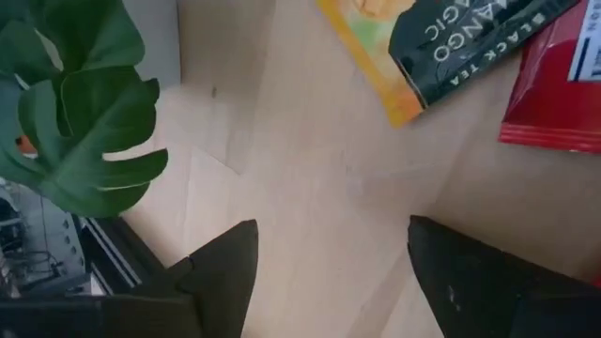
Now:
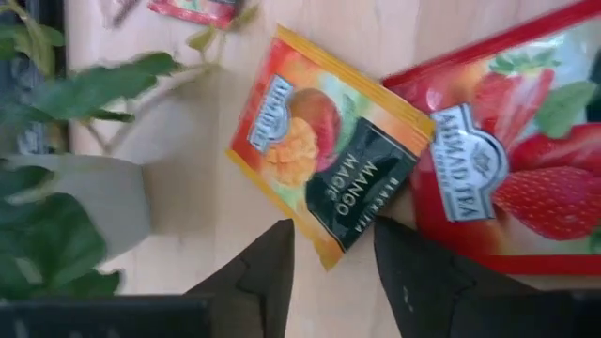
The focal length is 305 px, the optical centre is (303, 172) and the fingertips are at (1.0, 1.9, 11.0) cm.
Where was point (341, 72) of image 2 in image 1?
out of view
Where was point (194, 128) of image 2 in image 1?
out of view
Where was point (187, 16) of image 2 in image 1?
out of view
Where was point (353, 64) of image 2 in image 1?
out of view
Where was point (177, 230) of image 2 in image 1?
[211, 84]
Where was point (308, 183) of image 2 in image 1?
[403, 15]
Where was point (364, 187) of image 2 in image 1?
[485, 25]
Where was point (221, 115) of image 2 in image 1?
out of view
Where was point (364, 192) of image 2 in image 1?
[482, 34]
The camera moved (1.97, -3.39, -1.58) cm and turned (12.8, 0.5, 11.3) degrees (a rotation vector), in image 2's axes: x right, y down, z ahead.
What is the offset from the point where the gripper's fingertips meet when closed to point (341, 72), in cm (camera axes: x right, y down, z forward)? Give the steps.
Match in image 1: out of view, so can't triangulate
Depth by eye ≈ 10.1 cm
Right of the camera = (x - centre x) · depth / focal length = (341 - 303) · 10.1 / 305 = 1.3 cm
Down from the camera = (y - centre y) · depth / focal length = (72 - 172) · 10.1 / 305 = -3.3 cm
Offset = (right, down, depth) - fingertips = (1.3, -3.3, 10.1) - (1.0, 1.9, 11.0) = (0.3, -5.2, -0.9) cm
Between the fingers? no
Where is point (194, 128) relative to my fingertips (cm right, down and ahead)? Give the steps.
Match in image 1: out of view, so can't triangulate
Depth by eye ≈ 15.9 cm
Right of the camera = (x - centre x) · depth / focal length = (194 - 303) · 15.9 / 305 = -5.7 cm
Down from the camera = (y - centre y) · depth / focal length = (128 - 172) · 15.9 / 305 = -2.3 cm
Offset = (right, down, depth) - fingertips = (-5.7, -2.3, 15.9) - (1.0, 1.9, 11.0) = (-6.7, -4.2, 4.9) cm
Between the fingers? no
